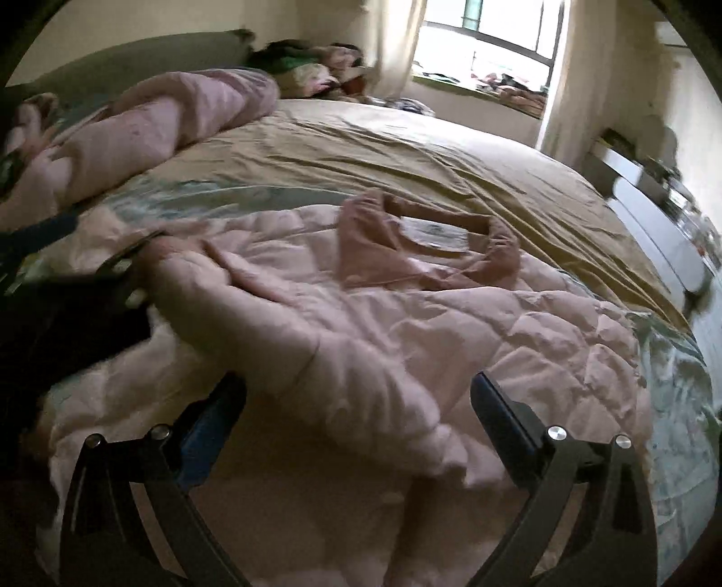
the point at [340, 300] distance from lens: 21.6 centimetres
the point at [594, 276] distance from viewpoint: 33.1 centimetres
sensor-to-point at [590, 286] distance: 32.3 centimetres
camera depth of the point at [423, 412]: 12.4 centimetres
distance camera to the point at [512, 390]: 14.8 centimetres
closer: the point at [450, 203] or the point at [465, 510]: the point at [465, 510]
